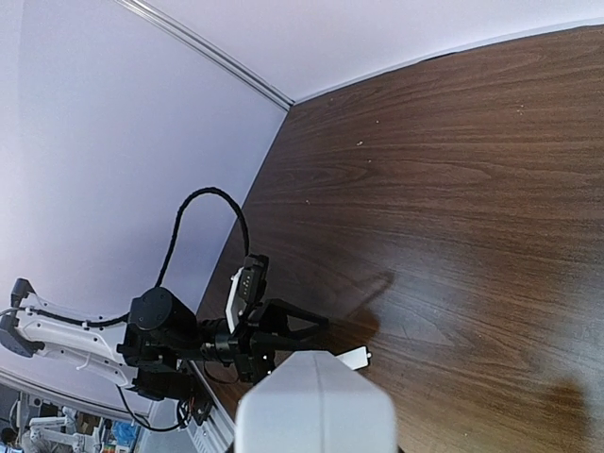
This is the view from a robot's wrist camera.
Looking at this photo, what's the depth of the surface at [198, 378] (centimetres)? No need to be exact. 60 cm
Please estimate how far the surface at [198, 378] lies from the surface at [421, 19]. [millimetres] 816 mm
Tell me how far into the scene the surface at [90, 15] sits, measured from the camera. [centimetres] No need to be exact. 57 cm
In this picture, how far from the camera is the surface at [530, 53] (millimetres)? 322 mm
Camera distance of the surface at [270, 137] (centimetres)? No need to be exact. 90 cm
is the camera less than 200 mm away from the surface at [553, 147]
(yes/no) No
